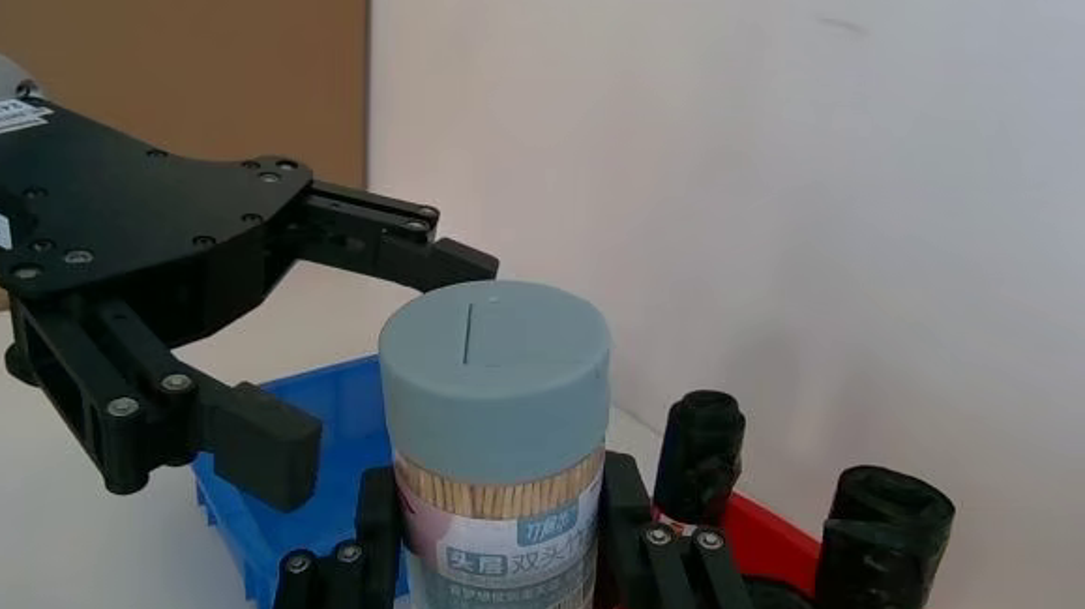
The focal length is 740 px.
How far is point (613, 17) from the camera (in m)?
0.593
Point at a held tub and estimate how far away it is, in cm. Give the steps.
Pixel: (497, 428)
Opposite edges: (395, 470), (602, 454)
Size in pixels = sqrt((602 - 395)^2 + (470 - 454)^2) = 208 px
Physical size ≈ 4.0 cm
Distance from the camera = focal length * physical size / size in pixels = 740 * 4.0 / 208 = 14.2 cm
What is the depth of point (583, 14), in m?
0.617
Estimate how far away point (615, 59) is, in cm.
59.9
